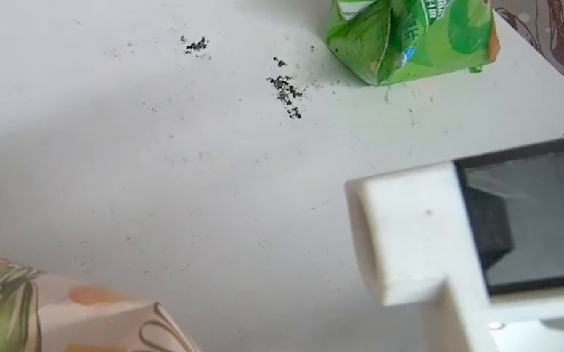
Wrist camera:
Please compute the straight-line distance between point (512, 266) and point (309, 86). I need it in inches.
=> About 14.3 inches
Which is nearer in depth, point (68, 87) or point (549, 157)?
=> Point (549, 157)
please estimate depth for point (415, 176)
I need it in inches.
=> About 5.2 inches
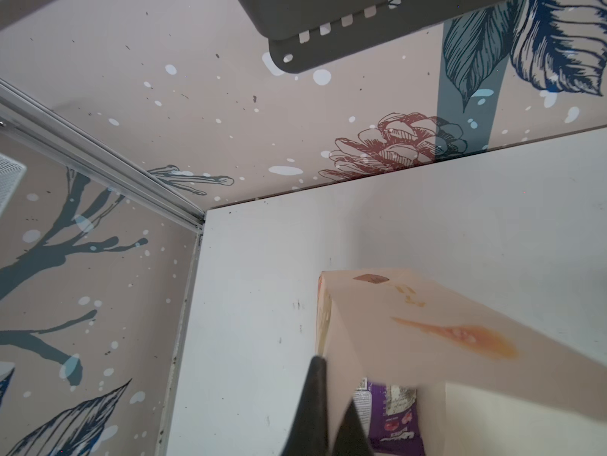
Please compute the straight-line distance between point (488, 250) and point (230, 132). I need it in inches.
=> About 17.3 inches
please estimate depth for point (467, 249)
I need it in inches.
=> About 14.9 inches
